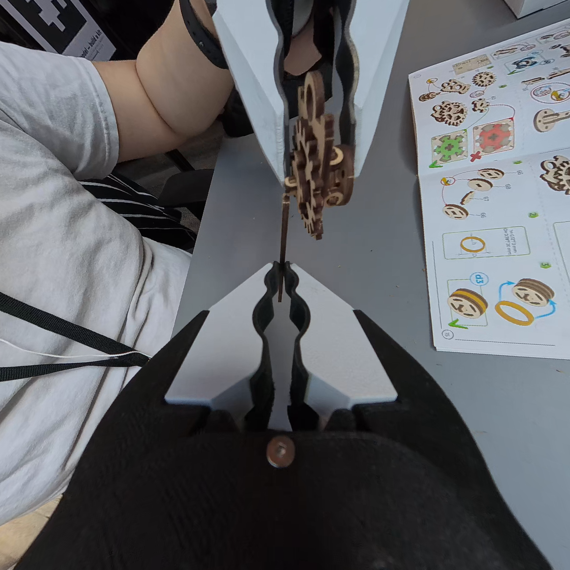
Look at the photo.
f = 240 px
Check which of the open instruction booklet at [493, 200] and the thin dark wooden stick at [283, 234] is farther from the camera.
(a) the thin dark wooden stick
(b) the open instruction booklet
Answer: (b)
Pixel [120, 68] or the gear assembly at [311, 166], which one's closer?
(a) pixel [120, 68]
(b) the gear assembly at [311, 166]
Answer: (b)
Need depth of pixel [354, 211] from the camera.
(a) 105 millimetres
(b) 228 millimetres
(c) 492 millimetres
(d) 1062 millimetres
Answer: (b)
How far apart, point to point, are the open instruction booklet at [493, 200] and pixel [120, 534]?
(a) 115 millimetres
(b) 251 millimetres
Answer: (b)
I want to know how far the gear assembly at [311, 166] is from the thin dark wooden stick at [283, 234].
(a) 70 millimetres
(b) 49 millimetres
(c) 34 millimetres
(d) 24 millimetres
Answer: (b)
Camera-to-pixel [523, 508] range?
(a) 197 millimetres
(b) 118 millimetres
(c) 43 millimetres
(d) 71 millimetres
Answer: (b)
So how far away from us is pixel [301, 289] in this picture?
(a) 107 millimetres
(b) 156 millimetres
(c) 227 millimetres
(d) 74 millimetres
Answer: (a)
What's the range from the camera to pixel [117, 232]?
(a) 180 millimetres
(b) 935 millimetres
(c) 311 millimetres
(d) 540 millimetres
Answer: (c)
